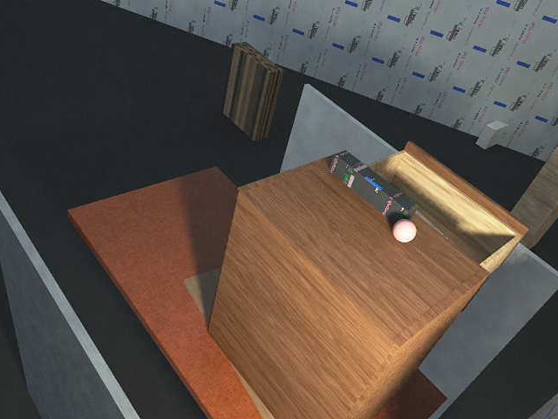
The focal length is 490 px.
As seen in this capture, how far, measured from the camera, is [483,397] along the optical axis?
7.385 ft

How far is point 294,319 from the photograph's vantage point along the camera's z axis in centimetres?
89.6

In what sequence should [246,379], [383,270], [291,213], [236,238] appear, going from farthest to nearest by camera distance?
[246,379] > [236,238] > [291,213] > [383,270]

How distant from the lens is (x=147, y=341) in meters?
2.097

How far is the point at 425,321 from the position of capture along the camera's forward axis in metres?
0.764

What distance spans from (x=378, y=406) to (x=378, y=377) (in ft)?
1.089

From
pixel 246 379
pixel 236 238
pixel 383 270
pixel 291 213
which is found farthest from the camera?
pixel 246 379

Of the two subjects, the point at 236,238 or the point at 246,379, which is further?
the point at 246,379

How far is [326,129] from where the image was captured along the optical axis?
1729 mm

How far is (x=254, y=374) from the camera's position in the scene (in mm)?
1082

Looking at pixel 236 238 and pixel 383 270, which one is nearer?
pixel 383 270

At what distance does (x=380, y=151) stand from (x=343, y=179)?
629 millimetres

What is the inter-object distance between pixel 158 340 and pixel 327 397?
46.0 cm

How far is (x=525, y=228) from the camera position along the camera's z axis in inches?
41.73

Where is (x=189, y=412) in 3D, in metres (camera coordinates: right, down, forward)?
(-0.347, 0.790, 1.910)

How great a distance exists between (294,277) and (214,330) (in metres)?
0.397

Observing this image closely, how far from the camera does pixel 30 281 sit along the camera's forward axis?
112.6 centimetres

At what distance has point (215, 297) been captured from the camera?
3.627 ft

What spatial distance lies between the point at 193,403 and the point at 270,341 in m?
1.125

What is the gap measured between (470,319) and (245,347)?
0.800m

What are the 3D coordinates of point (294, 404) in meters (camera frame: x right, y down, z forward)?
(0.031, 0.397, 0.991)

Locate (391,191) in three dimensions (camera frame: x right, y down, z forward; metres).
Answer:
(0.217, -0.035, 0.934)
